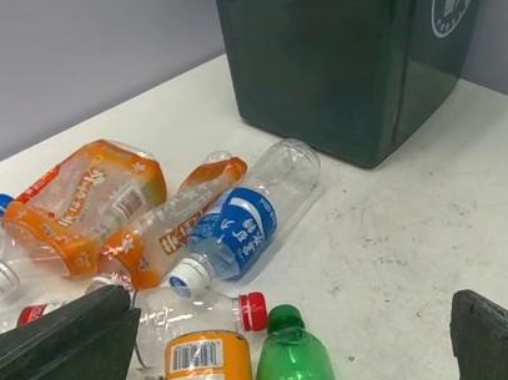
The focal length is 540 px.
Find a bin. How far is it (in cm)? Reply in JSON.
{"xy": [348, 5], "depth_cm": 49.9}
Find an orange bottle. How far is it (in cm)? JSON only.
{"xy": [210, 355], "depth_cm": 37.6}
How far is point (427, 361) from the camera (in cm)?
45.4
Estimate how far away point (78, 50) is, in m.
0.681
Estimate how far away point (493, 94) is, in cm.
75.5
